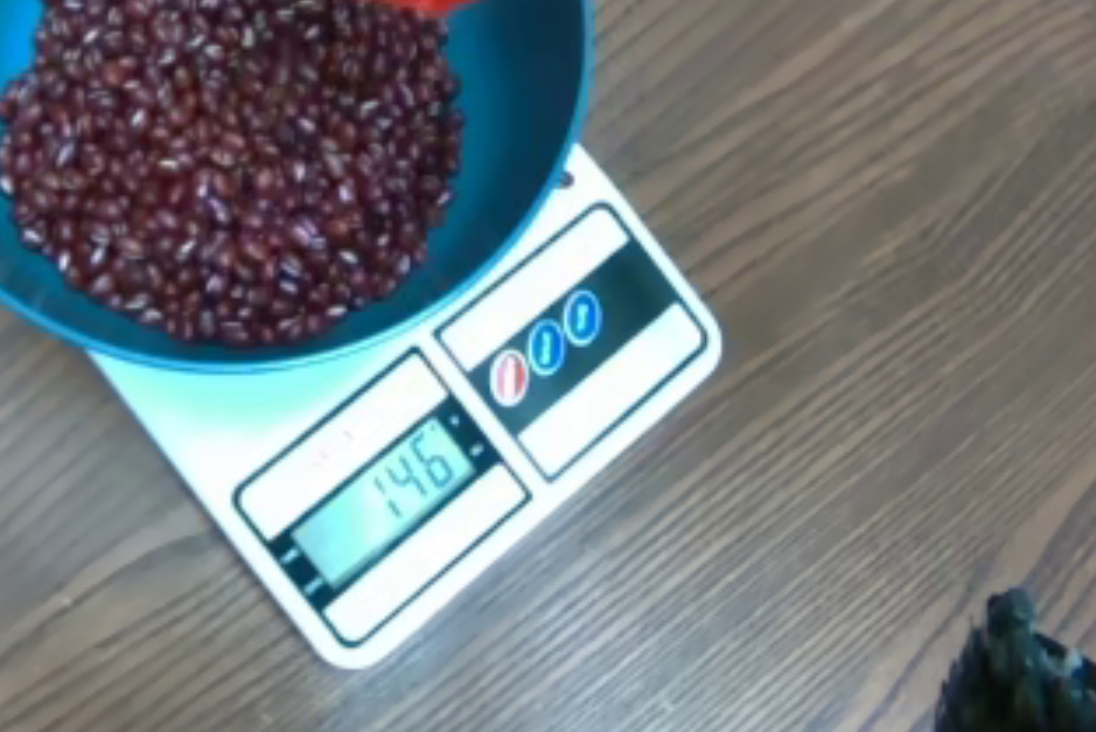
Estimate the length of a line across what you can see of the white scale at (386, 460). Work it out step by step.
Real size: about 15.1 cm
Opposite edges: (217, 524), (632, 213)
Size in the image = sqrt((632 - 217)^2 + (524 - 213)^2) = 519 px
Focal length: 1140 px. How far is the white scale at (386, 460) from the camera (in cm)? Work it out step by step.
Depth = focal length * real size / size in the image = 1140 * 15.1 / 519 = 33.2 cm
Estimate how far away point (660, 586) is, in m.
0.34
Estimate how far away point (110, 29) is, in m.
0.31
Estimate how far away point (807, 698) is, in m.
0.34
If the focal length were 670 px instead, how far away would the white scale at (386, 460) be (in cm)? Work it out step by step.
Depth = focal length * real size / size in the image = 670 * 15.1 / 519 = 19.5 cm
